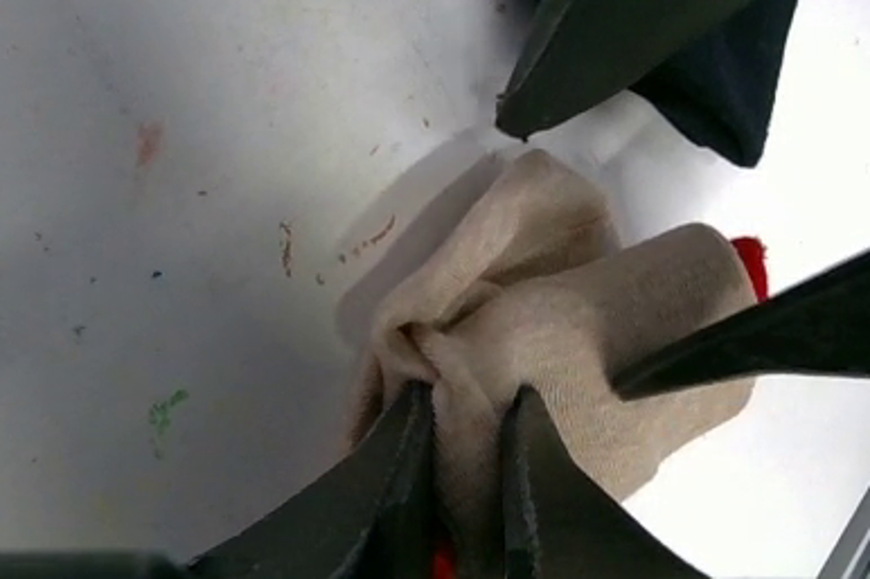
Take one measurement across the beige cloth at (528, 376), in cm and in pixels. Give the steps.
Actual size ≈ 5.4 cm
Edges: (431, 259), (627, 495)
Size in the image = √((627 - 431)² + (495 - 259)²) = 307 px
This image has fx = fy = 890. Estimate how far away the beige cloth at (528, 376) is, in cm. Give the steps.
Depth = focal length · actual size / size in the image = 890 · 5.4 / 307 = 15.7 cm
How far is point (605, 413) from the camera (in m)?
0.149
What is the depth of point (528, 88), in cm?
14.5
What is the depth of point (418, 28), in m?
0.152
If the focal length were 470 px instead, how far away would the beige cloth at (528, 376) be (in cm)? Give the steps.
Depth = focal length · actual size / size in the image = 470 · 5.4 / 307 = 8.3 cm
